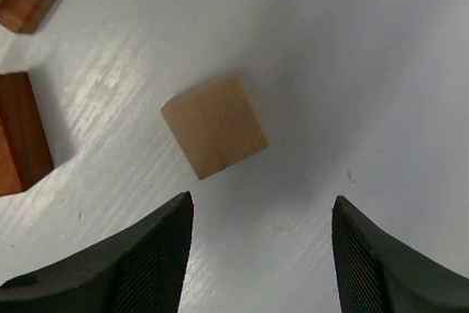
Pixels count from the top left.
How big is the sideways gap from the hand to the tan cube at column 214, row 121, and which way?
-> left: 0.017 m
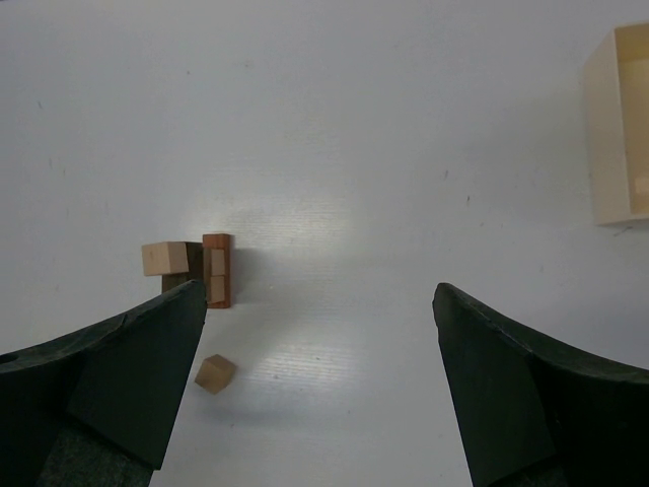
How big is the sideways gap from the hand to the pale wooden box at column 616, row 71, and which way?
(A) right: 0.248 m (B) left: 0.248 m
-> A
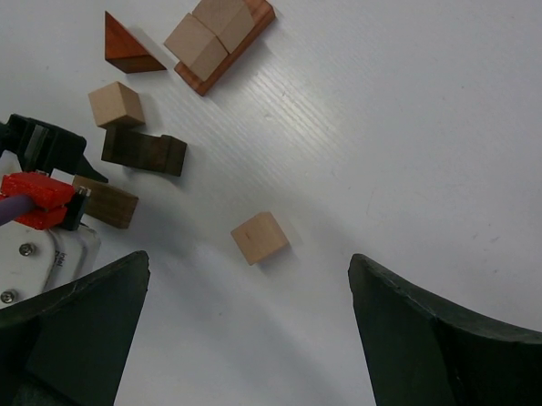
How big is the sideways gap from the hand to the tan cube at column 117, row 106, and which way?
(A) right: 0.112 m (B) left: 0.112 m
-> B
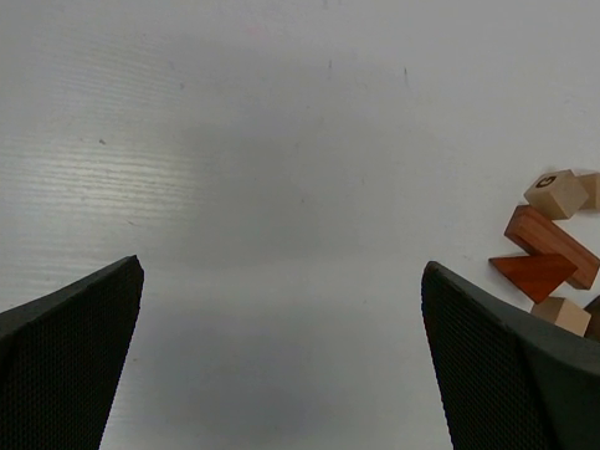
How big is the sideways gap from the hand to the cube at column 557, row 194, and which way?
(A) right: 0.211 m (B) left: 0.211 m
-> A
